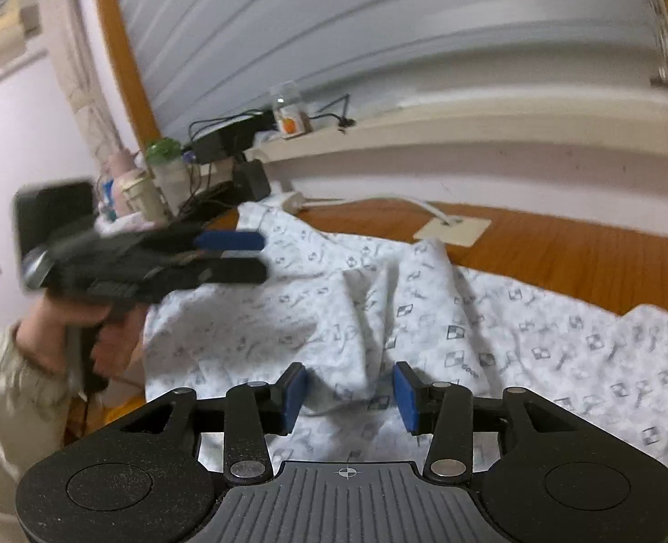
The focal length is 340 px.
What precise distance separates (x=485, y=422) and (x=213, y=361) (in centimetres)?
20.4

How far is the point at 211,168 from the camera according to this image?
67.6 cm

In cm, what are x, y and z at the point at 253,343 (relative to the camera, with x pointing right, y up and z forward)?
(-5.9, -5.2, 23.8)

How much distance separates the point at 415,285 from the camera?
224mm

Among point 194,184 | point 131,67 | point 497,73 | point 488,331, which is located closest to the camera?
point 488,331

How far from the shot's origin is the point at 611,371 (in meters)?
0.131

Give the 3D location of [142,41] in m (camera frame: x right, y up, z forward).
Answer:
(-0.639, 0.770, 0.801)

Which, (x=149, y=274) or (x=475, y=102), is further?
(x=475, y=102)

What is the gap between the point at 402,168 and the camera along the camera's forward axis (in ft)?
1.336

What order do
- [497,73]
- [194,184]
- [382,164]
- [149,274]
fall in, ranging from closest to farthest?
1. [149,274]
2. [497,73]
3. [382,164]
4. [194,184]

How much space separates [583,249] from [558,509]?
0.272 meters

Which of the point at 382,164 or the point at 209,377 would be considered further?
the point at 382,164

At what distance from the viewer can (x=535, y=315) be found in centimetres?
18.6

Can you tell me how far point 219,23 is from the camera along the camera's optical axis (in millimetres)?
549

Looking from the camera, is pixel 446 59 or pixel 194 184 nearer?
pixel 446 59

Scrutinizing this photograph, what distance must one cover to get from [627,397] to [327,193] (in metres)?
0.489

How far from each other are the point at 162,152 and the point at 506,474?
0.841m

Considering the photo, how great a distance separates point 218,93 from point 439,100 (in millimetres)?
547

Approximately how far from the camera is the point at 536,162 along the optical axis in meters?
0.275

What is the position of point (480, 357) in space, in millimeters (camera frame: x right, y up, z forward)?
(83, -48, 175)

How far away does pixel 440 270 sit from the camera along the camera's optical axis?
224 millimetres

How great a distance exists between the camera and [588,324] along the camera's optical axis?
6.39 inches

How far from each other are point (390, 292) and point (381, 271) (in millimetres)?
24
